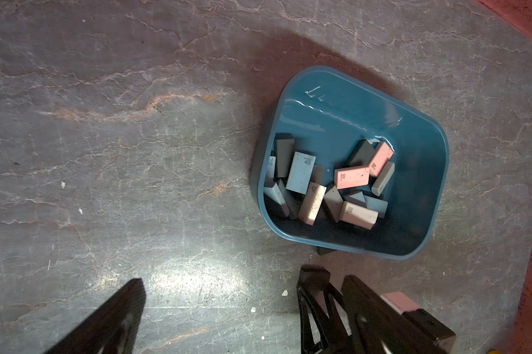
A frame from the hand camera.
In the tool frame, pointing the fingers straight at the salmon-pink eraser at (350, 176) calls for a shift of 146 millimeters right and 41 millimeters down.
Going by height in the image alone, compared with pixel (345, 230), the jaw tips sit lower.
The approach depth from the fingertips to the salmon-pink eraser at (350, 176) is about 180 millimeters.
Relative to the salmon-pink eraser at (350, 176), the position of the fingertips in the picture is lower.
